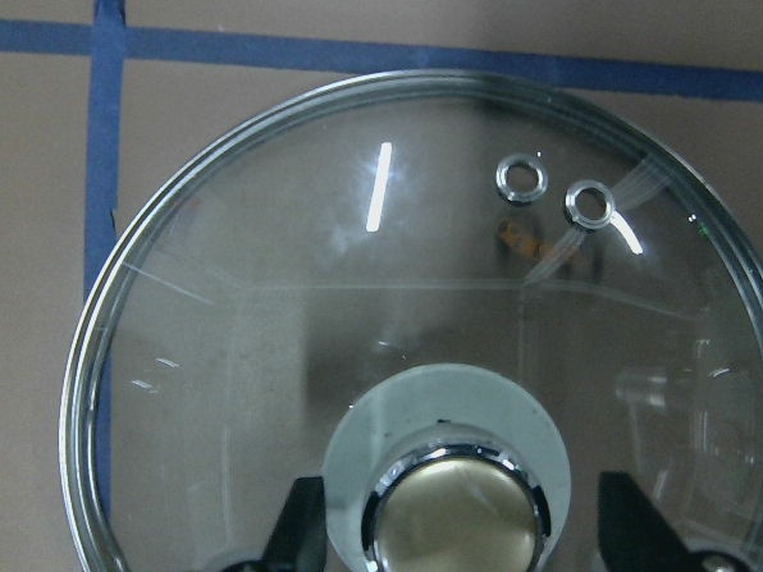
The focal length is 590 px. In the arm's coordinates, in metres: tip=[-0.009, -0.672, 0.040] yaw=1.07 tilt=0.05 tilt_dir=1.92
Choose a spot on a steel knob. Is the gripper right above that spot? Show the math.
Steel knob: pixel (451, 520)
Going straight down, the gripper lands at: (459, 502)
Gap right in the image ≈ -0.004 m
Gap up in the image ≈ 0.006 m, ignoring height (the point only appears below the landing spot because of the viewpoint)
Image right, in the arm's axes = (cos(yaw), sin(yaw)) = (cos(1.07), sin(1.07)) = (0.480, 0.877)
Image up, in the arm's axes = (-sin(yaw), cos(yaw)) = (-0.877, 0.480)
Move = gap right · image right + gap up · image up = -0.004 · (0.480, 0.877) + 0.006 · (-0.877, 0.480) = (-0.007, -0.001) m
Target = tip + move = (-0.009, -0.672) + (-0.007, -0.001) = (-0.016, -0.673) m
Distance to move = √((-0.007)² + (-0.001)²) = 0.007 m
Lined up (within 0.02 m)? 0.007 < 0.02, so yes
